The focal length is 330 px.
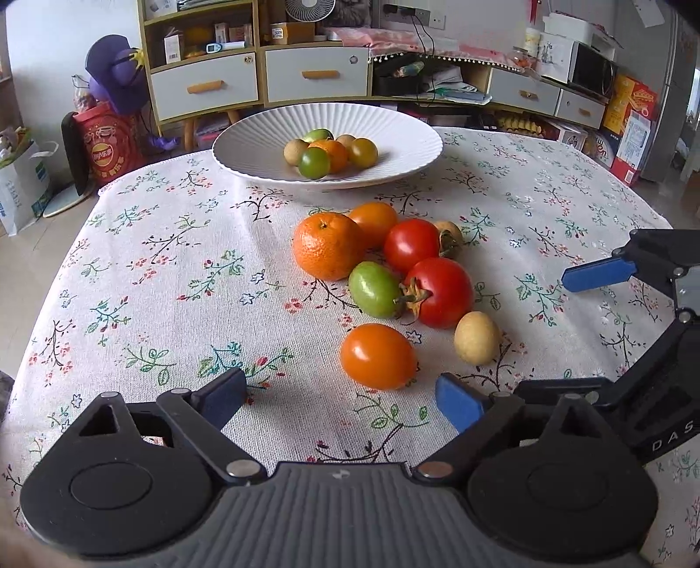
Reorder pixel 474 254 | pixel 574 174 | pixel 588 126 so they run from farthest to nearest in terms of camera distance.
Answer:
pixel 588 126 > pixel 574 174 > pixel 474 254

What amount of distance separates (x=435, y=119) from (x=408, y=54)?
32.1cm

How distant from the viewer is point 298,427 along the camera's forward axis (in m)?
0.138

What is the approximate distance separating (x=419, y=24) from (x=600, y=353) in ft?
4.952

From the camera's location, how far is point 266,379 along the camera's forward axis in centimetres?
15.4

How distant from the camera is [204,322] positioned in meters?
0.176

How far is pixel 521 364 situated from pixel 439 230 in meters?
0.100

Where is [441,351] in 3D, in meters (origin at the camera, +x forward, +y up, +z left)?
(0.166, -0.028, -0.053)

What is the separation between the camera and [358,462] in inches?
5.04

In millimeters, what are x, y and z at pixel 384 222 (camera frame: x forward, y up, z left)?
(203, 49, -28)

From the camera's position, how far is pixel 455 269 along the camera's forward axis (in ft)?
0.533

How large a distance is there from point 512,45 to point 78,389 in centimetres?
192.7

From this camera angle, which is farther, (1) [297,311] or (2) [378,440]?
(1) [297,311]

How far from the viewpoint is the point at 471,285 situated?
0.542ft

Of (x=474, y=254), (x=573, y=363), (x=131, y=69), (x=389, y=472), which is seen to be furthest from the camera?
(x=131, y=69)

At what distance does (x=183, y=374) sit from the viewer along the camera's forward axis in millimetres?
153

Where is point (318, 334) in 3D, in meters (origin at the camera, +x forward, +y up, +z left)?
(0.173, -0.019, 0.012)

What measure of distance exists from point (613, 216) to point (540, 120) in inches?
58.40

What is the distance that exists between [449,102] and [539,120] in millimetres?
646

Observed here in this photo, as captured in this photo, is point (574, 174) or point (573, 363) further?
point (574, 174)

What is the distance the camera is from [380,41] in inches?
33.94

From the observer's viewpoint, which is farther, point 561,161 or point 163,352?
point 561,161

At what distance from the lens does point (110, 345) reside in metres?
0.163
